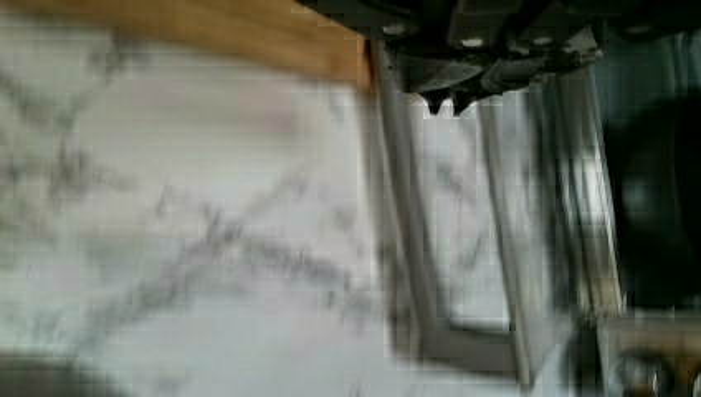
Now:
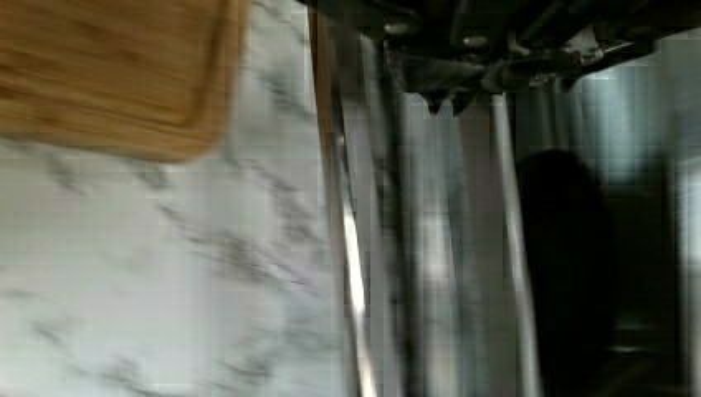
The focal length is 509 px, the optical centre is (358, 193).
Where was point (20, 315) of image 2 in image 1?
[320, 205]
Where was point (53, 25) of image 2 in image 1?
out of view
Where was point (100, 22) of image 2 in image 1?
out of view
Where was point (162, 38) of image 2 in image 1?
out of view
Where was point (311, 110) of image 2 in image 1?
hidden
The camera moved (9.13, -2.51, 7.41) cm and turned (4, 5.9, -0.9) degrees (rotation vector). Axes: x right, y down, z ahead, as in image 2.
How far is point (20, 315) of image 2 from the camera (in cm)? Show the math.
Match in image 1: (320, 205)
Lens distortion: small
Corrected for the turn = (320, 205) rotated by (-4, -5.9, 0.9) degrees = (266, 240)
Disparity in x = 266 - 20 = 246 px
Pixels from centre = 266 - 358 = -92 px
Depth = (focal length * move right - pixels from centre * move ahead) / disparity = (509 * 9.13 - (-92) * 7.41) / 246 = (4647.17 - (-681.72)) / 246 = 5328.89 / 246 = 21.7 cm
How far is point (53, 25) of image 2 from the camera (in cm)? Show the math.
Match in image 1: out of view, so can't triangulate
Depth ≈ 22.0 cm
